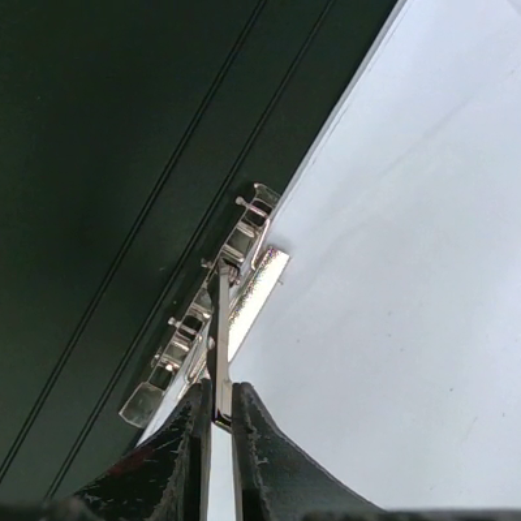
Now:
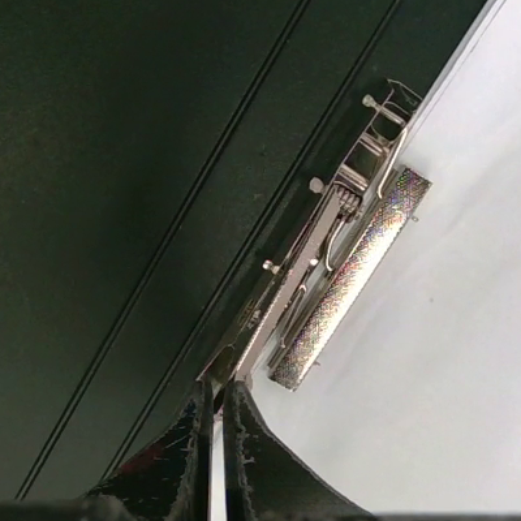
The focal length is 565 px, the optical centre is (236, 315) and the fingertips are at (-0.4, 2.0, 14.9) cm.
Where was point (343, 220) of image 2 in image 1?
[227, 285]
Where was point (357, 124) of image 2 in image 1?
[232, 217]
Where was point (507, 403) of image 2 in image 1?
[362, 415]
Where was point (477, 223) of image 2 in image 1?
[327, 284]
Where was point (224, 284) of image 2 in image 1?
[140, 334]
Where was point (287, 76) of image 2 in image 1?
[180, 183]
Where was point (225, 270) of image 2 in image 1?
[141, 324]
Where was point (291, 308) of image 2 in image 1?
[191, 354]
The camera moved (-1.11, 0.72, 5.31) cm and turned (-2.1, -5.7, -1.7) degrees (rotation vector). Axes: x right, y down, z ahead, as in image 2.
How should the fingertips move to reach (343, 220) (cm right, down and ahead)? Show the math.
In image 1: (227, 285)
Lens distortion: small
Without the rotation = (227, 285) rotated by (2.1, 5.7, 1.7) degrees = (285, 265)
Shift in x = 285 - 343 = -58 px
Pixels from centre = 285 - 236 = 49 px
Depth = (focal length * move right - pixels from centre * move ahead) / shift = (565 * (-1.11) - 49 * 5.31) / (-58) = (-627.15 - 260.19) / (-58) = -887.34 / (-58) = 15.3 cm
Right of the camera = (x - centre x) * depth / focal length = (343 - 236) * 15.3 / 565 = 2.9 cm
Down from the camera = (y - centre y) * depth / focal length = (220 - 315) * 15.3 / 565 = -2.6 cm
Offset = (right, down, depth) - fingertips = (2.9, -2.6, 15.3) - (-0.4, 2.0, 14.9) = (3.3, -4.6, 0.4) cm
Between the fingers? no
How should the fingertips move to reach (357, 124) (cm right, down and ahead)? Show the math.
In image 1: (232, 217)
Lens distortion: small
Without the rotation = (232, 217) rotated by (2.1, 5.7, 1.7) degrees = (292, 196)
Shift in y = 196 - 124 = 72 px
Pixels from centre = 196 - 315 = -119 px
Depth = (focal length * move down - pixels from centre * move ahead) / shift = (565 * 0.72 - (-119) * 5.31) / 72 = (406.8 - (-631.89)) / 72 = 1038.69 / 72 = 14.4 cm
Right of the camera = (x - centre x) * depth / focal length = (357 - 236) * 14.4 / 565 = 3.1 cm
Down from the camera = (y - centre y) * depth / focal length = (124 - 315) * 14.4 / 565 = -4.9 cm
Offset = (right, down, depth) - fingertips = (3.1, -4.9, 14.4) - (-0.4, 2.0, 14.9) = (3.5, -6.9, -0.5) cm
Between the fingers? no
